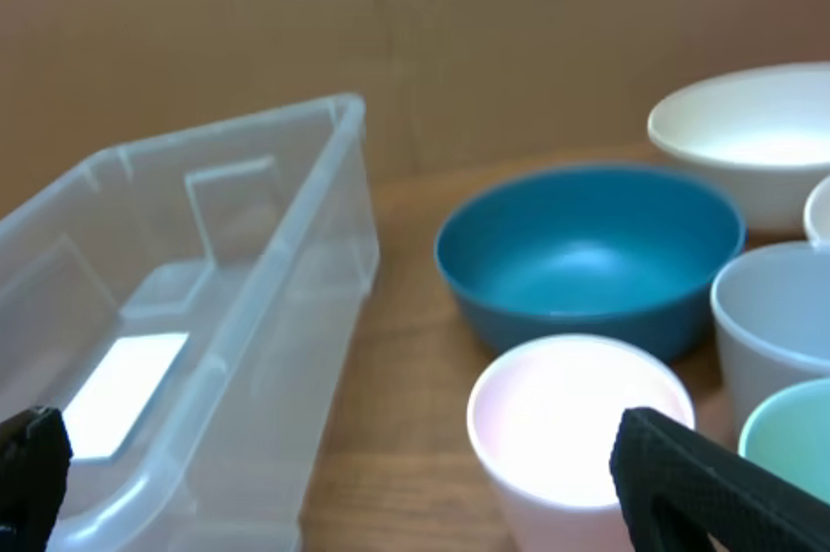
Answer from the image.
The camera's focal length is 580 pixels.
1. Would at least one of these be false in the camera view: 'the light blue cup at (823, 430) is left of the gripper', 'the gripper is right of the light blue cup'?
Yes.
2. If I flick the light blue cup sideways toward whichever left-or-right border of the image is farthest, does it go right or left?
Left.
